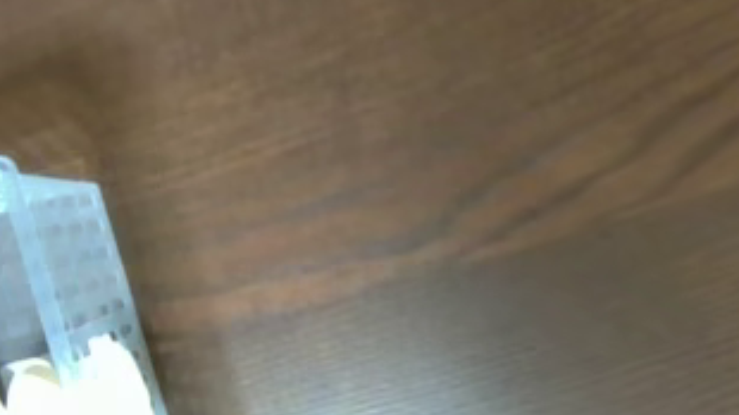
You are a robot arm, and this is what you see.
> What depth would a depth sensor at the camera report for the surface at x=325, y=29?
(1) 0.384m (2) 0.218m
1
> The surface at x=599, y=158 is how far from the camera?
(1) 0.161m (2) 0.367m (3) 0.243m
2
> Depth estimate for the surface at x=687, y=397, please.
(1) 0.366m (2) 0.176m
1
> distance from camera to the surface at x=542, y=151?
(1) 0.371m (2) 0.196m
1
